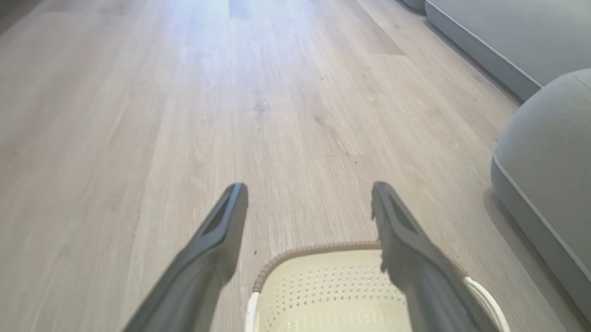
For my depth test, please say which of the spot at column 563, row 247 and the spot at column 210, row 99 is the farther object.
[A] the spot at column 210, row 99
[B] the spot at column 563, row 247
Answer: A
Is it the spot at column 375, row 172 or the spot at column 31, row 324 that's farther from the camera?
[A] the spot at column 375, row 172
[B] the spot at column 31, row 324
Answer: A
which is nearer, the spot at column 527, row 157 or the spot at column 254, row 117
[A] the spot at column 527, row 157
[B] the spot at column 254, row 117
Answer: A
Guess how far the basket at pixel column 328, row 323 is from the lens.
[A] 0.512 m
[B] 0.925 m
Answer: A
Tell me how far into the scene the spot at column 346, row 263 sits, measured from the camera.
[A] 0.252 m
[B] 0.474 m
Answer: B
